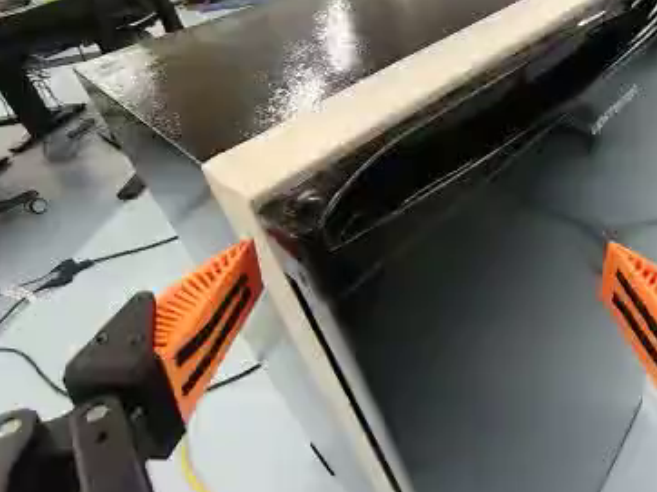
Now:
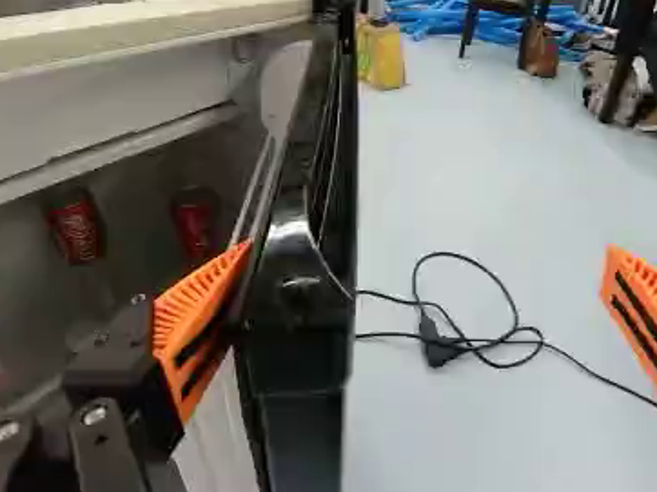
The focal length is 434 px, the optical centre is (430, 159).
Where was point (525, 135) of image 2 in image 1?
out of view
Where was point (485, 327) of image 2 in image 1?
out of view
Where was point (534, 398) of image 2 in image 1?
out of view
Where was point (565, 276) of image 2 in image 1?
out of view
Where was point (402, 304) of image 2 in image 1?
out of view
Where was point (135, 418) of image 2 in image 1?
on the gripper
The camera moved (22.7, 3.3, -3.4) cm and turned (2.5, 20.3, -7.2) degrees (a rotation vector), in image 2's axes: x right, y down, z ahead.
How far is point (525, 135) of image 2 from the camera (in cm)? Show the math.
In image 1: out of view, so can't triangulate
Depth by eye ~ 221.0 cm
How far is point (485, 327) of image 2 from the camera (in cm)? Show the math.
In image 1: out of view, so can't triangulate
Depth by eye ~ 113.2 cm
